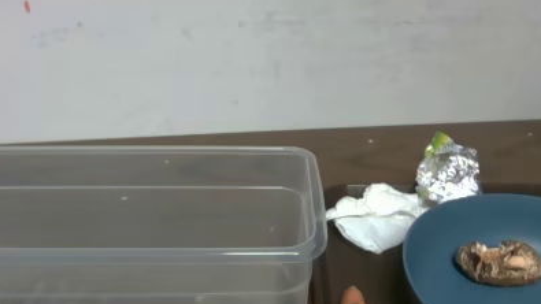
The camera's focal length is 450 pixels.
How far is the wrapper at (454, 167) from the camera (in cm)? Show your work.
Real size ~ 5.8 cm
Endpoints: (417, 170), (478, 166)
Size in the image = sqrt((478 - 417)**2 + (170 - 166)**2) = 61 px
Distance from the camera = focal length * real size / size in the image = 450 * 5.8 / 61 = 42.8 cm
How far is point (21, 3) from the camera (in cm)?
49.8
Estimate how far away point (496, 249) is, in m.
0.348
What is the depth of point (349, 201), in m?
0.412
